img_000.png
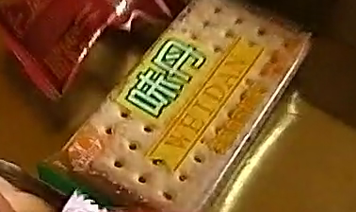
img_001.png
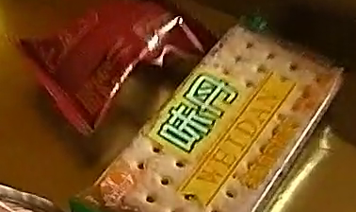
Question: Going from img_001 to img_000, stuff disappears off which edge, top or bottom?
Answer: top

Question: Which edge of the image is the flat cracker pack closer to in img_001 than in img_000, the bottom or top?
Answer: bottom

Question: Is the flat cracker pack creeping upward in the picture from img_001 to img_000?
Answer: yes

